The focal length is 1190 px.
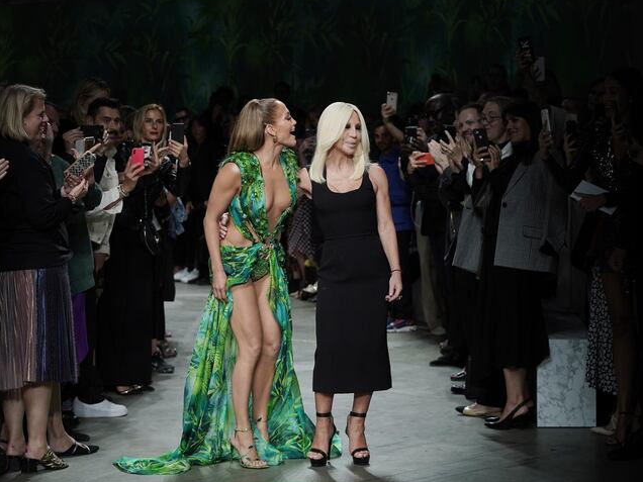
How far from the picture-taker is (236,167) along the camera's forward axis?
17.9ft

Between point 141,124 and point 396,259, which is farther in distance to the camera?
point 141,124

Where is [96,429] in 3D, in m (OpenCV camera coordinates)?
(-1.19, 1.00, 6.31)

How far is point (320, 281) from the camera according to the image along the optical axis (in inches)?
219

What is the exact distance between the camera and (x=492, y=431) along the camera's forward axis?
20.3ft

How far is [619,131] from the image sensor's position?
18.5 ft

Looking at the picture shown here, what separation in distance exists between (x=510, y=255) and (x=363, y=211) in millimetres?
1087

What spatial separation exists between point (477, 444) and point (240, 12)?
884 cm

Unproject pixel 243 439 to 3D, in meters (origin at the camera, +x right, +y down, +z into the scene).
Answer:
(-0.36, 0.91, 5.46)

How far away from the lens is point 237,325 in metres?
5.53

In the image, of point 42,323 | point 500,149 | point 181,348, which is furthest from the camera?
point 181,348

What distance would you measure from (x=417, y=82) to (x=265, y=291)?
23.3ft

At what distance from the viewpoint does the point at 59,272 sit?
5.32m

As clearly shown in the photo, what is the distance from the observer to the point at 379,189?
5.49 metres

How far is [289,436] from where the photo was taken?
5691mm

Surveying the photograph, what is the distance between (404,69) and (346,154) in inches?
282

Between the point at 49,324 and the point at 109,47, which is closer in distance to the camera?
the point at 49,324

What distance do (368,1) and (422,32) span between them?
798mm

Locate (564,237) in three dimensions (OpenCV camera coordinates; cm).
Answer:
(125, -2, 613)

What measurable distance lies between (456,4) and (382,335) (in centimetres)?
706

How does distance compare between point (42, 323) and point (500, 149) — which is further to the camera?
point (500, 149)

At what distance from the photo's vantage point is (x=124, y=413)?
261 inches

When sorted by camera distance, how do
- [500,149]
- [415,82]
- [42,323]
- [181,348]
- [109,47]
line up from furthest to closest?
[109,47] → [415,82] → [181,348] → [500,149] → [42,323]
